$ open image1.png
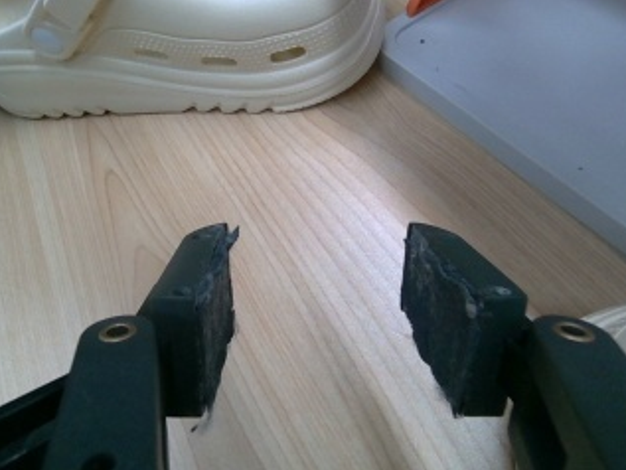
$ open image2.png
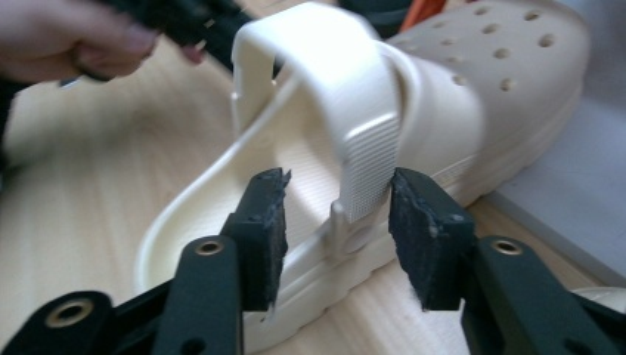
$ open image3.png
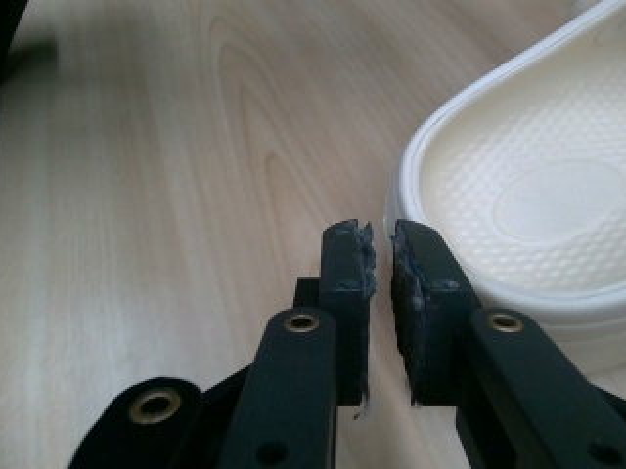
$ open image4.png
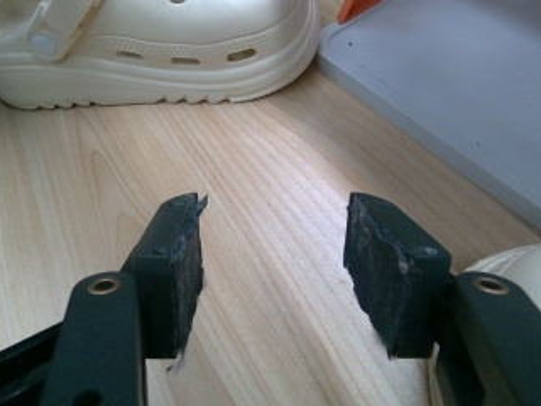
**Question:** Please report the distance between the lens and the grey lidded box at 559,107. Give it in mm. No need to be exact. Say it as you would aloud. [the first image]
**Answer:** two hundred millimetres

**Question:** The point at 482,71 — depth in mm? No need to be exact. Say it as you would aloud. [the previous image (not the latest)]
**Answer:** one hundred ninety-six millimetres

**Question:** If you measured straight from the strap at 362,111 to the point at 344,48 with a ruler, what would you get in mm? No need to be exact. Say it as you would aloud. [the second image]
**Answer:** twenty-two millimetres

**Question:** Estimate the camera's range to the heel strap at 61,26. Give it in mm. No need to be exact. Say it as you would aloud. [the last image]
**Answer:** two hundred fifteen millimetres

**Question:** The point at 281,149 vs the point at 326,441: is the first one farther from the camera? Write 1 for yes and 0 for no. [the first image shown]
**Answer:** 1

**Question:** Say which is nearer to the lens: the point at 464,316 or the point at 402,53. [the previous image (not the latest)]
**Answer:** the point at 464,316

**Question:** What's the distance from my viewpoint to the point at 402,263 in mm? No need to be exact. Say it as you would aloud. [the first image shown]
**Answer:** one hundred eighty-one millimetres

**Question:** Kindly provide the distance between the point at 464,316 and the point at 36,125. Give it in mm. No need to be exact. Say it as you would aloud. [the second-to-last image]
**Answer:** two hundred thirty-seven millimetres

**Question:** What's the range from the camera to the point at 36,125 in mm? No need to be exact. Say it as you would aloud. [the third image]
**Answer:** two hundred twenty-six millimetres

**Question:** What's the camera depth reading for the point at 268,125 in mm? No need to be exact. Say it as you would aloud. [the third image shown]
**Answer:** one hundred ninety-nine millimetres

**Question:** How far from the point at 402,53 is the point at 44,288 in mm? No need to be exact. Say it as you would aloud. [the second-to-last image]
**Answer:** one hundred ninety-one millimetres

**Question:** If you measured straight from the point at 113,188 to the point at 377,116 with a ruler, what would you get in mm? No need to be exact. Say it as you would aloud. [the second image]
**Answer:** two hundred thirty millimetres

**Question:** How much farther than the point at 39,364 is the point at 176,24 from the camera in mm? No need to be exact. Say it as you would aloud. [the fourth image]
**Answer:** one hundred forty-nine millimetres

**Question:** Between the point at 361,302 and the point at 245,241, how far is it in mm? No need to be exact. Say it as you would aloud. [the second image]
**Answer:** one hundred seventeen millimetres

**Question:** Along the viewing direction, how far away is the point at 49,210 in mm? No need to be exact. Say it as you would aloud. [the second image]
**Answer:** two hundred forty-seven millimetres

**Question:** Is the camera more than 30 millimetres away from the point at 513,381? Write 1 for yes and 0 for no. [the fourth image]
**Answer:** 1

